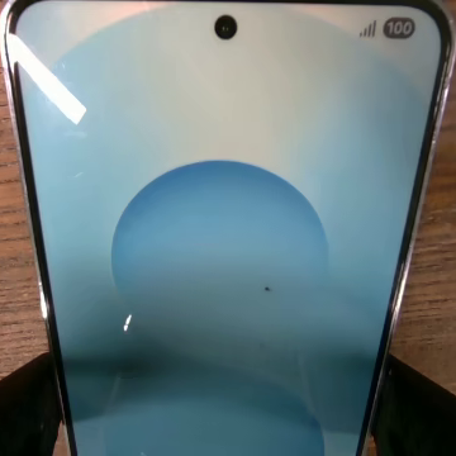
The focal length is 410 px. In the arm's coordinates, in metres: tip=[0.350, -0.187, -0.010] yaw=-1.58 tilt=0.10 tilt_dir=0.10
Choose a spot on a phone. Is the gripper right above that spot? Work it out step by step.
Phone: pixel (226, 120)
Where the gripper would land: (215, 374)
Offset right in the image ~ 0.001 m
Offset up in the image ~ 0.058 m
Image right, in the arm's axes = (cos(yaw), sin(yaw)) = (cos(-1.58), sin(-1.58)) = (-0.009, -1.000)
Image up, in the arm's axes = (-sin(yaw), cos(yaw)) = (1.000, -0.009)
Move = offset right * image right + offset up * image up = 0.001 * (-0.009, -1.000) + 0.058 * (1.000, -0.009) = (0.058, -0.002) m
New position = tip + move = (0.350, -0.187) + (0.058, -0.002) = (0.408, -0.189) m
Distance to move = sqrt(0.058**2 + (-0.002)**2) = 0.058 m
Lined up (within 0.02 m)? 0.058 >= 0.02, so no
